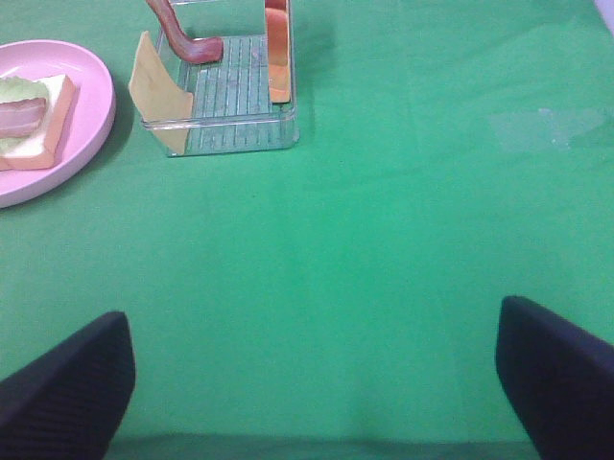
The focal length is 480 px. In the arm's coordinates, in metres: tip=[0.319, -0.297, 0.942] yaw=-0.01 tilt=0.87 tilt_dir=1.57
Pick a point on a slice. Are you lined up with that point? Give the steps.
Slice: pixel (35, 153)
Going straight down, the gripper lands at: (299, 423)
Error right in the image ≈ -0.230 m
Error up in the image ≈ 0.217 m
Image right, in the arm's axes = (cos(yaw), sin(yaw)) = (cos(-0.01), sin(-0.01)) = (1.000, -0.010)
Image up, in the arm's axes = (-sin(yaw), cos(yaw)) = (0.010, 1.000)
Move = error right × image right + error up × image up = -0.230 × (1.000, -0.010) + 0.217 × (0.010, 1.000) = (-0.228, 0.219) m
Goal = tip + move = (0.319, -0.297) + (-0.228, 0.219) = (0.091, -0.078) m
Distance to move = √((-0.228)² + 0.219²) = 0.316 m
Lined up (within 0.02 m)? 0.316 ≥ 0.02, so no
